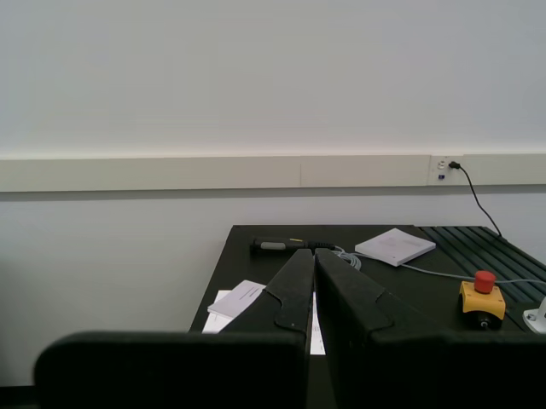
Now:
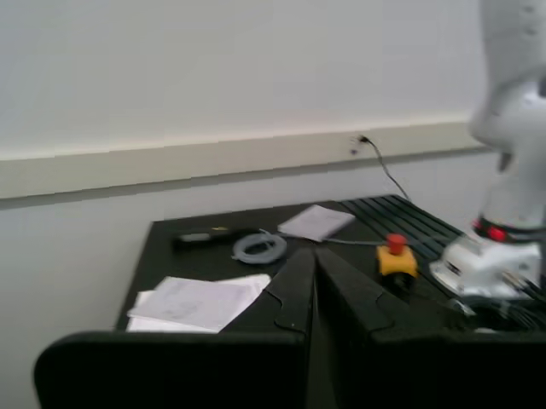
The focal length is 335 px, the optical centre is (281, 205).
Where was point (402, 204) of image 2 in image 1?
[491, 237]
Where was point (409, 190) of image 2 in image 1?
[501, 224]
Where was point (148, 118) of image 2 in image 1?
[242, 130]
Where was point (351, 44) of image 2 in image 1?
[449, 66]
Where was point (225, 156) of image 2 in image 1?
[308, 170]
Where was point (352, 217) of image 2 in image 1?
[432, 245]
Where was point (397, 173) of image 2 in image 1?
[489, 204]
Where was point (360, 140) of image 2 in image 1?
[450, 165]
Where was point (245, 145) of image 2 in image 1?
[329, 161]
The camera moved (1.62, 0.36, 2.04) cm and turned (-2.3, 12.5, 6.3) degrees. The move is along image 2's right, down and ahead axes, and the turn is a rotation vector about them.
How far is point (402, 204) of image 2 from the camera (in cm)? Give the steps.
In image 1: (491, 237)
Lens distortion: small
With the camera's turn undone = (491, 237) rotated by (2.3, -12.5, -6.3) degrees = (401, 204)
Disparity in x = 401 - 402 = -1 px, too small to triangulate
Estimated depth ≈ 124.3 cm
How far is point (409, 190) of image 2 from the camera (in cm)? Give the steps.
In image 1: (501, 224)
Lens distortion: small
With the camera's turn undone = (501, 224) rotated by (2.3, -12.5, -6.3) degrees = (408, 191)
Disparity in x = 408 - 409 = -1 px, too small to triangulate
Estimated depth ≈ 145.6 cm
